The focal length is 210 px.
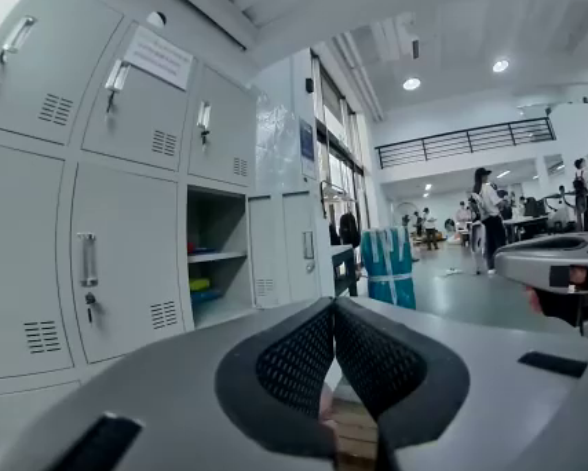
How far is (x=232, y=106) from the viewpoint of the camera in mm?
680

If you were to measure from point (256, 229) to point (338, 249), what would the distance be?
1.009 meters

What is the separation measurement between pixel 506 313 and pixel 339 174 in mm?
3256

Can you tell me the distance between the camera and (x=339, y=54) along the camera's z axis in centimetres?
330.4

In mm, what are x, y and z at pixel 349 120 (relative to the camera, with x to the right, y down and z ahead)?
(1375, -2975, 4705)

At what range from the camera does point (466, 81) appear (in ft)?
11.341

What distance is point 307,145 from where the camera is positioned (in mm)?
2063

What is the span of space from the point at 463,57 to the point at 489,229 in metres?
4.423

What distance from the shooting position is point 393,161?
17.420 ft

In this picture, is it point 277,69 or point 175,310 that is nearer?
point 175,310

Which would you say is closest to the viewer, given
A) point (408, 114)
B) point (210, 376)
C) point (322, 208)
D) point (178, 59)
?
point (210, 376)

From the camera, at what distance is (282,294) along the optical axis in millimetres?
739

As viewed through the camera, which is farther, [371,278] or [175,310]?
[371,278]

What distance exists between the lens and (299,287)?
721mm

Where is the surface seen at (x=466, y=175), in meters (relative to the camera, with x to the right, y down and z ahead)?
(4.706, -1.510, 4.356)

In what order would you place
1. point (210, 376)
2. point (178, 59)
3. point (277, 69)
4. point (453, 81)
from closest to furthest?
point (210, 376) → point (178, 59) → point (277, 69) → point (453, 81)

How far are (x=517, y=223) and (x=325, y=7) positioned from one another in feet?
13.400

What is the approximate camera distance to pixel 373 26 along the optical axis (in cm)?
266.0

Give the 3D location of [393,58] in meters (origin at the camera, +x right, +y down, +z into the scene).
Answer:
(2.188, -4.065, 3.357)

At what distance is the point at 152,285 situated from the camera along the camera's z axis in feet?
1.556

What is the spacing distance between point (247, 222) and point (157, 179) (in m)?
0.341

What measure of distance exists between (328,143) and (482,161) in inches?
184.71

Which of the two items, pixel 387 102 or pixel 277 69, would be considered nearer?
pixel 277 69
